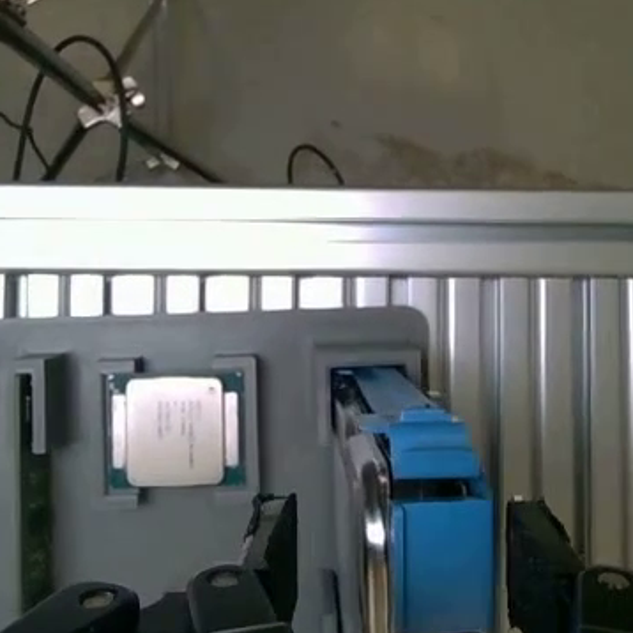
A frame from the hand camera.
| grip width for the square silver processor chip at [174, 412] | 38 mm |
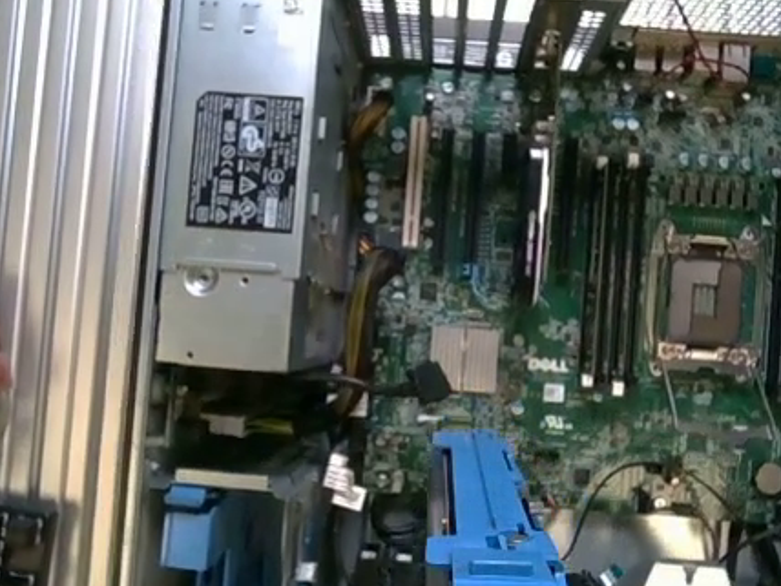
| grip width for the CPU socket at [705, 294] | 78 mm |
